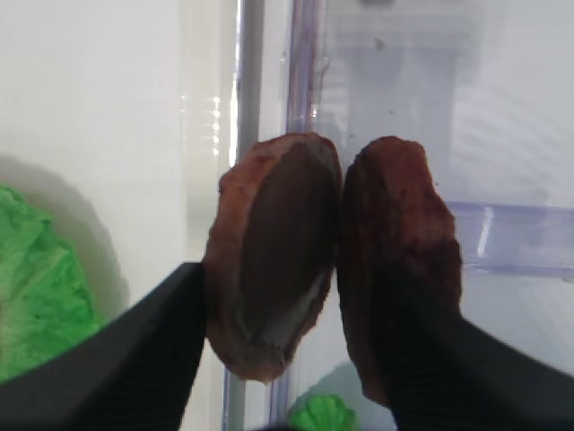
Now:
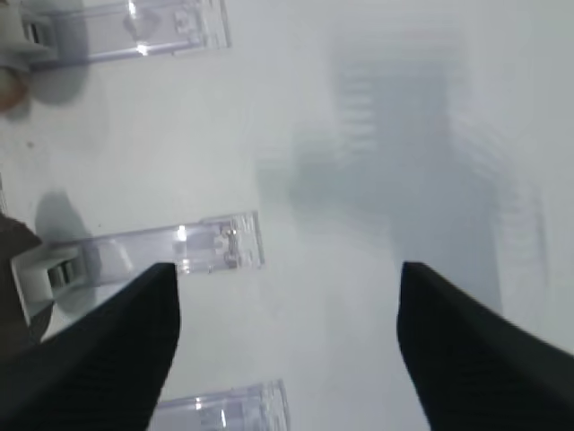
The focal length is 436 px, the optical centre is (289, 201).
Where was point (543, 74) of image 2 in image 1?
out of view
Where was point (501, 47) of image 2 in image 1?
out of view
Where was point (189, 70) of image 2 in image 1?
out of view
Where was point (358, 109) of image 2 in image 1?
out of view
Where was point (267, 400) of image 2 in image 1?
out of view
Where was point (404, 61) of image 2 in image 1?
out of view
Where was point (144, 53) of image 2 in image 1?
out of view
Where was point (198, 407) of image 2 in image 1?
out of view
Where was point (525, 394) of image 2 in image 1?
on the gripper
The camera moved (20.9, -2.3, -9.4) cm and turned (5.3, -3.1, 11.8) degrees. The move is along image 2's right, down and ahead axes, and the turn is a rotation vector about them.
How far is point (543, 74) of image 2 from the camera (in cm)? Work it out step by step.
Match in image 1: out of view, so can't triangulate
Depth by eye ≈ 27.8 cm
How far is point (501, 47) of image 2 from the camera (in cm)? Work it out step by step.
Match in image 1: out of view, so can't triangulate
Depth by eye ≈ 27.5 cm
